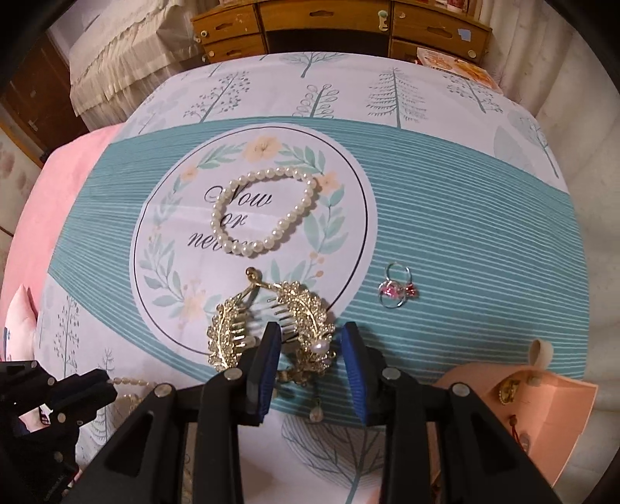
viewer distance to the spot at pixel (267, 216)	158 millimeters
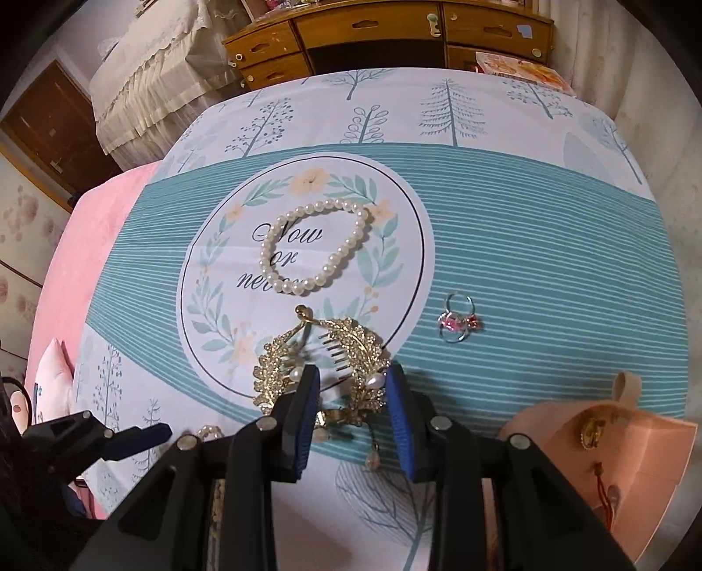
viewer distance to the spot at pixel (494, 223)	151 millimeters
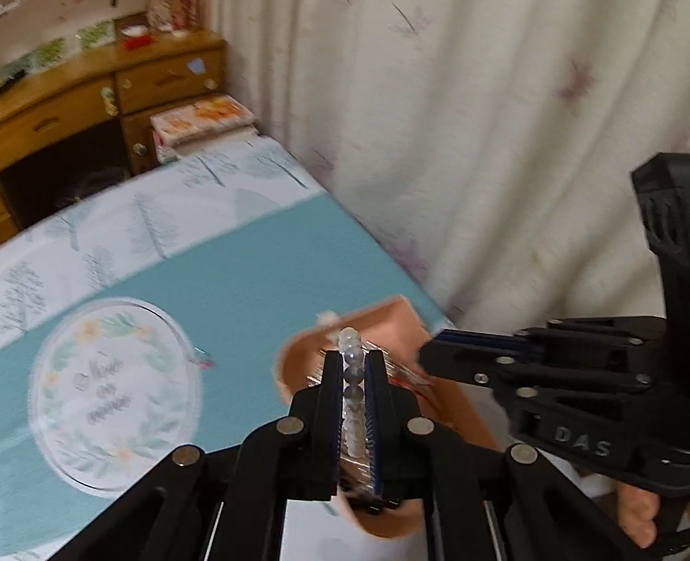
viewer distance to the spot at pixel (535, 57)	212 millimeters
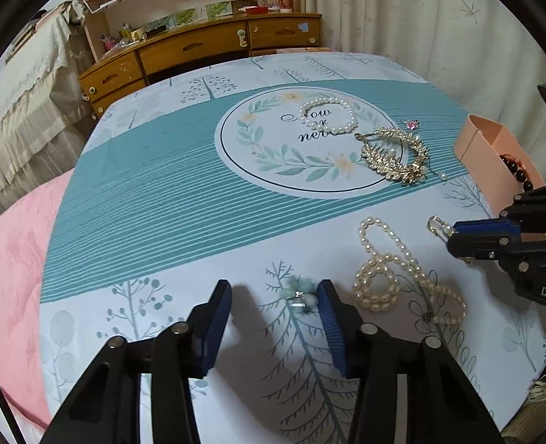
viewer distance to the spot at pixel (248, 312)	122 millimeters
